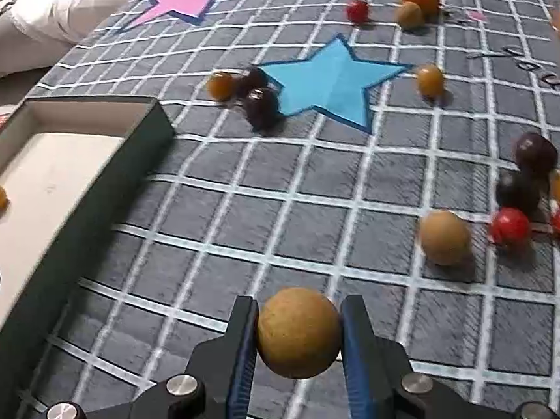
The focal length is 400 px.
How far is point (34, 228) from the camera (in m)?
0.267
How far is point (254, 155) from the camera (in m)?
0.263
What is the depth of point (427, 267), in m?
0.195
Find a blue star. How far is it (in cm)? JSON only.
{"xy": [330, 82], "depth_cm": 30.1}
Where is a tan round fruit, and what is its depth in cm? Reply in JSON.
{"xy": [300, 335], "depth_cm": 10.2}
